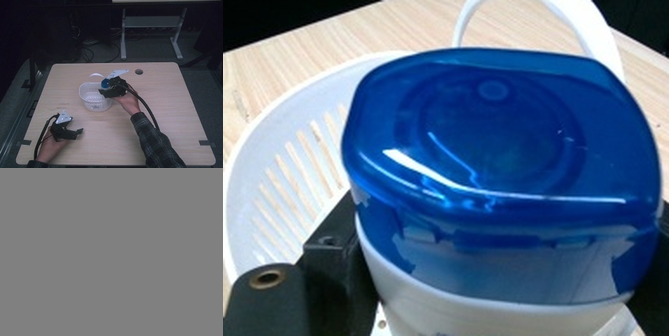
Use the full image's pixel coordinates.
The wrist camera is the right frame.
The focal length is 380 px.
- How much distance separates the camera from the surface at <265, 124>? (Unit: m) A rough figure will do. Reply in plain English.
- The camera is separated from the surface at <265, 124> by 0.16 meters.
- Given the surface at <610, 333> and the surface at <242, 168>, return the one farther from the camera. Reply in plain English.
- Checking the surface at <610, 333> against the surface at <242, 168>, the farther from the camera turns out to be the surface at <242, 168>.
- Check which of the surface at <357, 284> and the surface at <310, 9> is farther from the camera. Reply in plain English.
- Of the surface at <357, 284> and the surface at <310, 9>, the one farther from the camera is the surface at <310, 9>.
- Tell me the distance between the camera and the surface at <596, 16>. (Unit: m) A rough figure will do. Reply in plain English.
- The surface at <596, 16> appears at a camera distance of 0.11 meters.
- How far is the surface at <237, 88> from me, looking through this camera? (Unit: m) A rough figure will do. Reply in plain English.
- By my estimate, the surface at <237, 88> is 0.34 meters from the camera.
